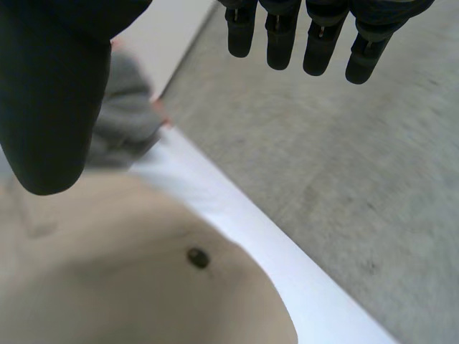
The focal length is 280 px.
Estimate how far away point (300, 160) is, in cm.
66.4
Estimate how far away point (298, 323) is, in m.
0.365
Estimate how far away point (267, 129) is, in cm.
72.3
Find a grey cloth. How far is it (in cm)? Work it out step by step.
Pixel: (125, 132)
Edges: (117, 166), (140, 72)
Size in pixels = √((140 - 117)² + (166 - 72)²) = 97 px
Real size ≈ 15.2 cm
Distance from the camera = focal length × real size / size in pixels = 280 × 15.2 / 97 = 43.9 cm
